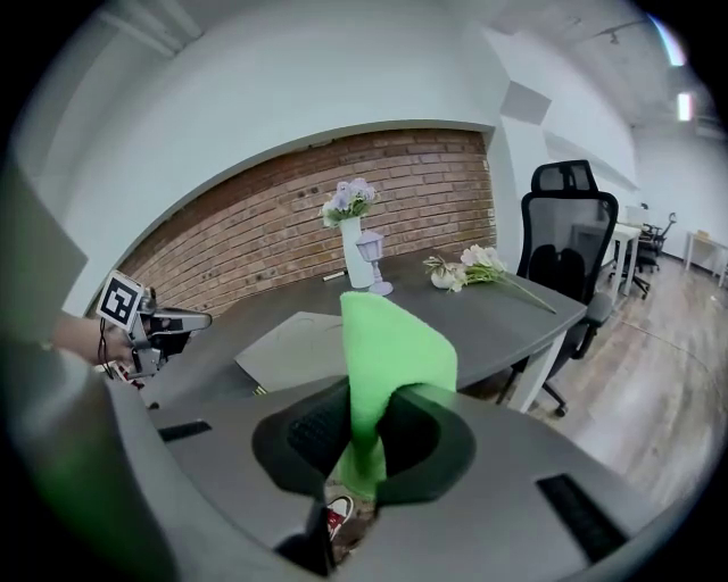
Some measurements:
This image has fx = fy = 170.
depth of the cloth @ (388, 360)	9 cm
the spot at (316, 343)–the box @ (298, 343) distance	4 cm
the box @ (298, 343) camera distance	28 cm
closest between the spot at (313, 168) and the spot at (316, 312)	the spot at (316, 312)
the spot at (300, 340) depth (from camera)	28 cm
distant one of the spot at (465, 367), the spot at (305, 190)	the spot at (305, 190)
